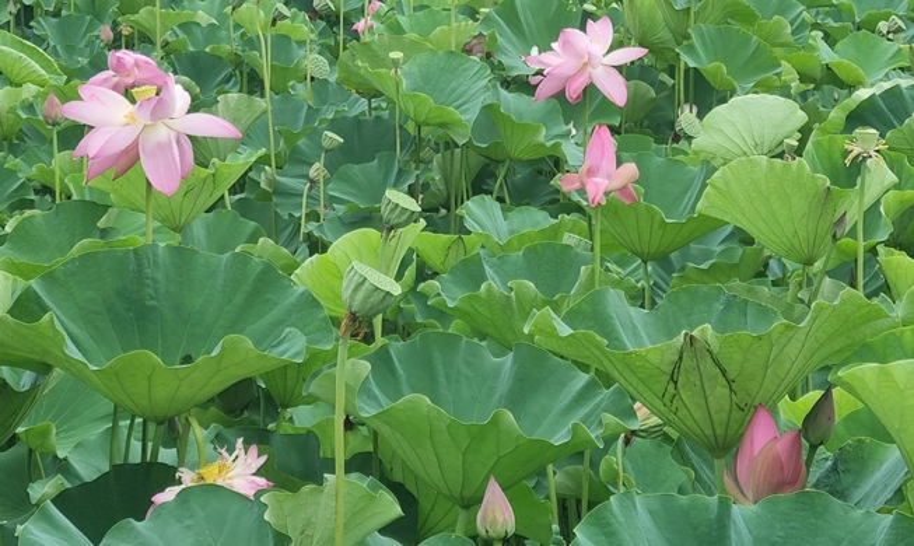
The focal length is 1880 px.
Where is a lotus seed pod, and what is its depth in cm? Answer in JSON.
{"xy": [367, 291], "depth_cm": 220.9}
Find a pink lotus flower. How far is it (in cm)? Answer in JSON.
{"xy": [143, 133], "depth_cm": 280.3}
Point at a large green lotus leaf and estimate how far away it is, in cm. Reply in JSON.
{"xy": [706, 353], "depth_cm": 252.7}
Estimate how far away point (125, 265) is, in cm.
285.1
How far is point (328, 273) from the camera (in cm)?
332.1
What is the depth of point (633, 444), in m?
2.95
